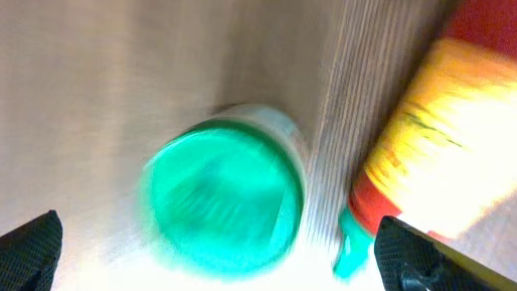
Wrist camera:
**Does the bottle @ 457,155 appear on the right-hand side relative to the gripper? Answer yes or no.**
yes

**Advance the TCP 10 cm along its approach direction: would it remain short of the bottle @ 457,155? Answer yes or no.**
no

